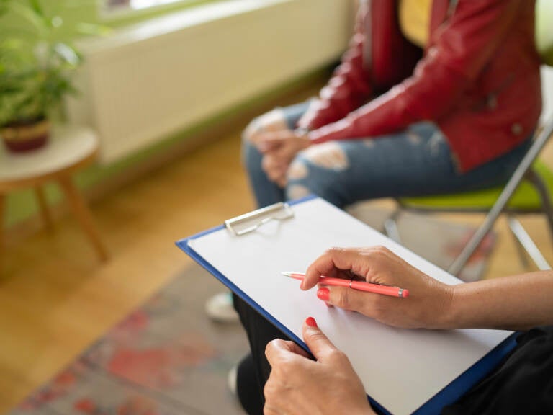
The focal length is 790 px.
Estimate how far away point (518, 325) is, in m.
0.911
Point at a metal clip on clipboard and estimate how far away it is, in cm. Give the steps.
Location: (258, 218)
Opposite edges: (227, 228), (291, 208)
Apparent size = sqrt((291 - 227)**2 + (228 - 208)**2) = 67 px
Real size ~ 8.7 cm
Depth = focal length * real size / apparent size = 790 * 8.7 / 67 = 102.6 cm
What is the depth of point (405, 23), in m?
1.468
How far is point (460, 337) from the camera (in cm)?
89.8
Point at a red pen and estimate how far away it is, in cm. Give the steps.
Location: (356, 285)
Opposite edges: (282, 272), (407, 294)
Apparent size = sqrt((407 - 282)**2 + (294 - 272)**2) = 127 px
Real size ~ 14.2 cm
Depth = focal length * real size / apparent size = 790 * 14.2 / 127 = 88.3 cm
